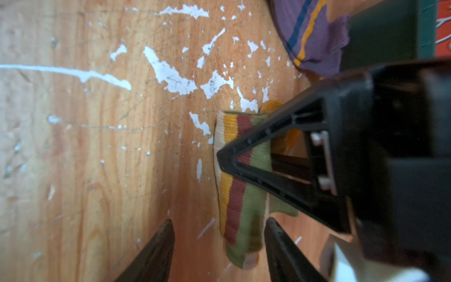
Question: tcp to the olive green striped knit sock located at [244, 202] along the approach axis, how far
I need it in millimetres.
Answer: 19 mm

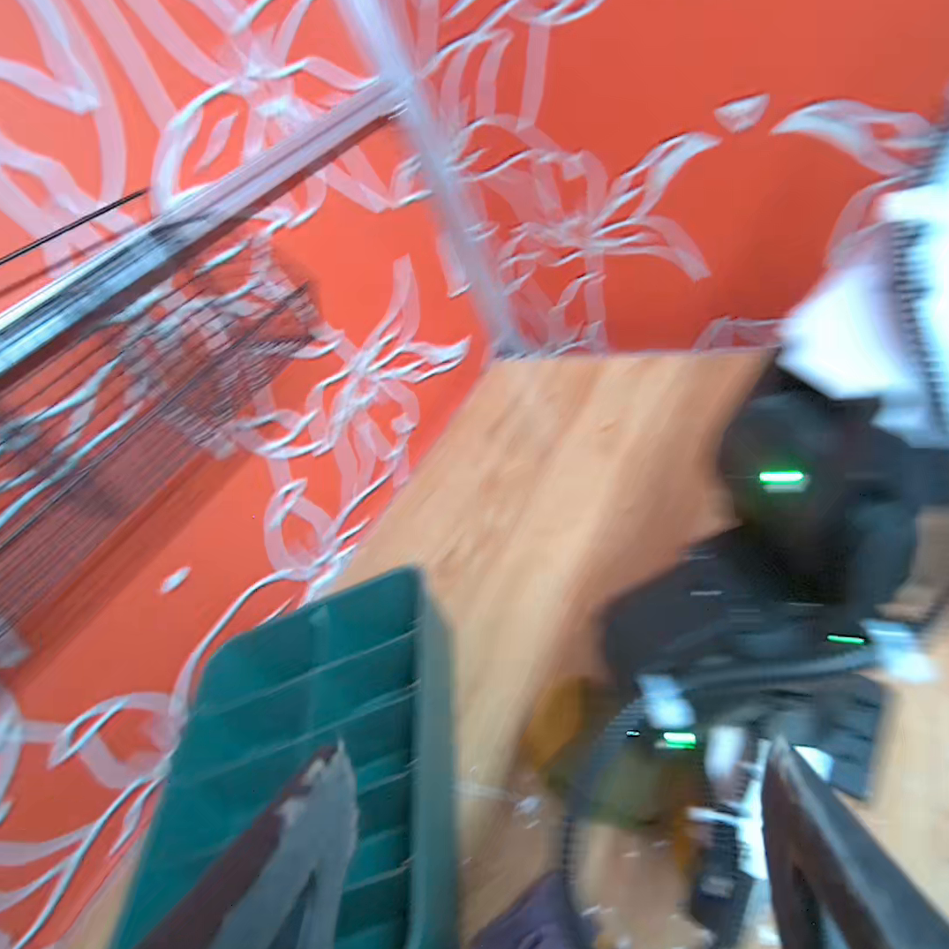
Question: tcp to the purple sock located at [526, 934] along the approach axis, how far
I need it in millimetres.
Answer: 146 mm

